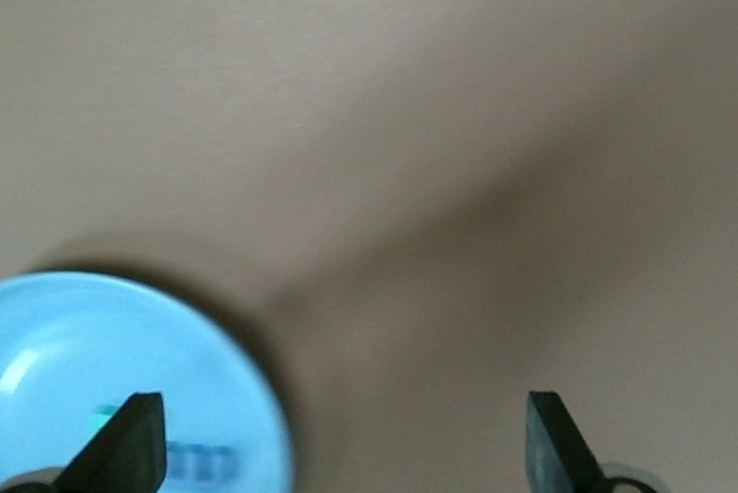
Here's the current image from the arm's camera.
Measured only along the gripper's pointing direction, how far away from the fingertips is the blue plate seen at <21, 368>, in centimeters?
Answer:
14.5
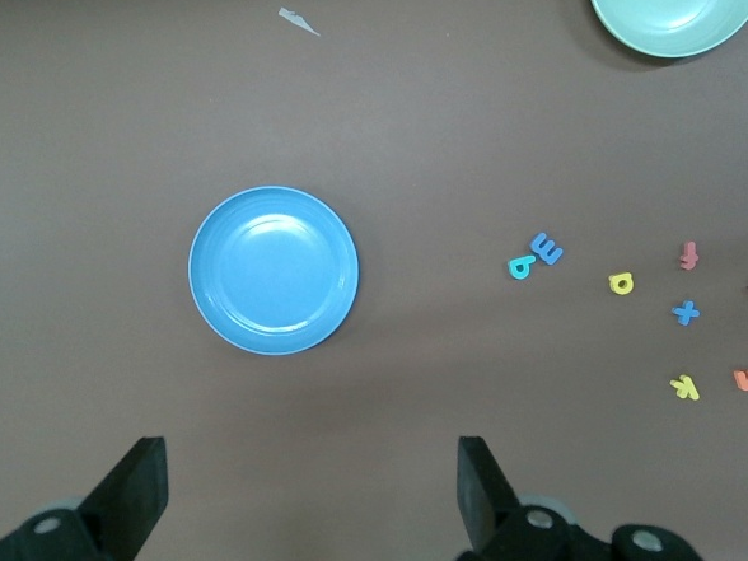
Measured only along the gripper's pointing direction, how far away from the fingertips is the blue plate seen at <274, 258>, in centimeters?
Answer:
43.0
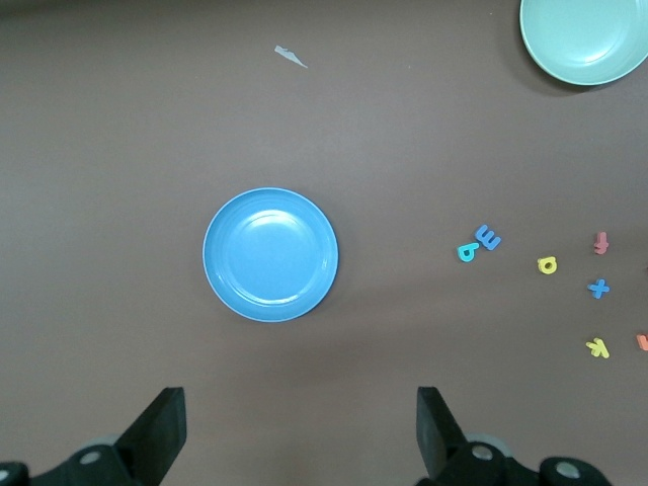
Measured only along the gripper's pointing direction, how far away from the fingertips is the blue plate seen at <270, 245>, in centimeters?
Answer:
43.0
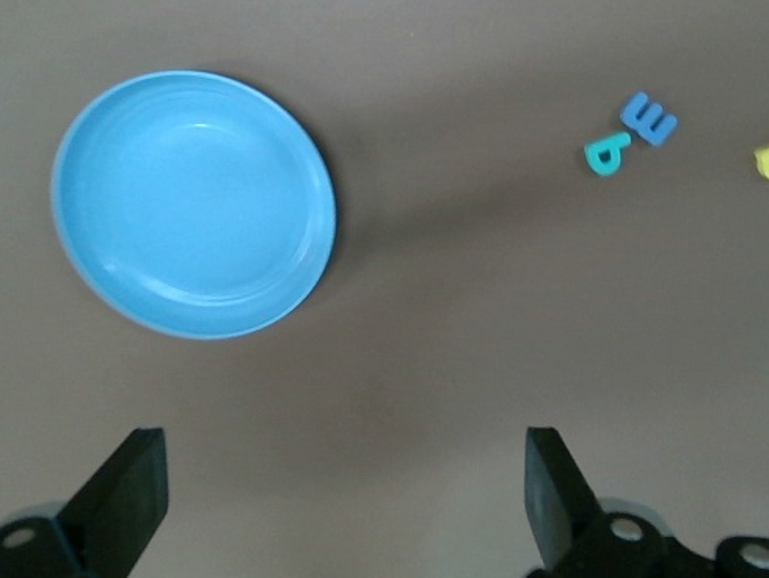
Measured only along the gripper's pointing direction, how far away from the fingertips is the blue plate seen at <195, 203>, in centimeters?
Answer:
28.4
